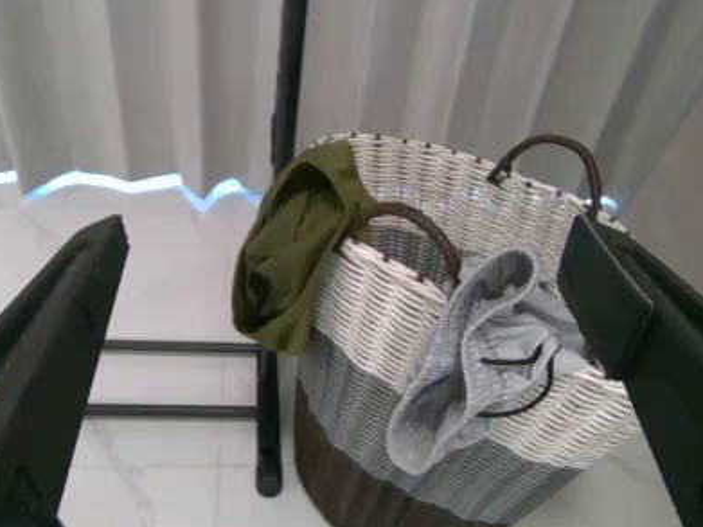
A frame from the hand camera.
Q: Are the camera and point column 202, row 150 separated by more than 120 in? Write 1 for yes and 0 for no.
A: 0
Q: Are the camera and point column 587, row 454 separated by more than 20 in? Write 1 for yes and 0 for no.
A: 1
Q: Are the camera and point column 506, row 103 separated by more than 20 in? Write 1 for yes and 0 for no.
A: 1
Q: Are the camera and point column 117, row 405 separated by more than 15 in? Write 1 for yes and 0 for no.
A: 1
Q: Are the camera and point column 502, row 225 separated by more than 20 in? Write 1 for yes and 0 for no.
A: 1
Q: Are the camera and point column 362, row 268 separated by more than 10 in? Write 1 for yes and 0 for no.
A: 1
